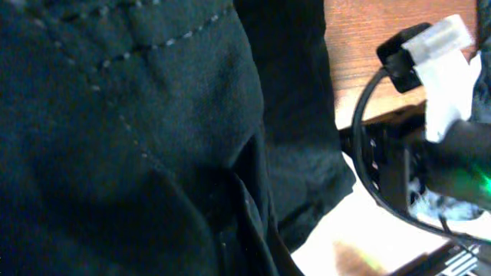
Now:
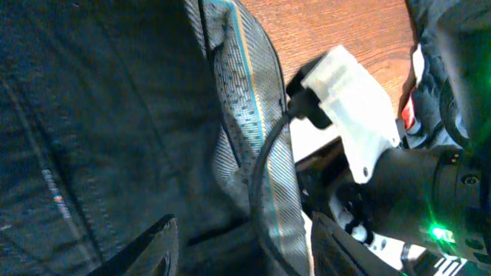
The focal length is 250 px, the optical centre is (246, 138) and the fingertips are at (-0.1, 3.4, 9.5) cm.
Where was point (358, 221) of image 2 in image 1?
[418, 174]
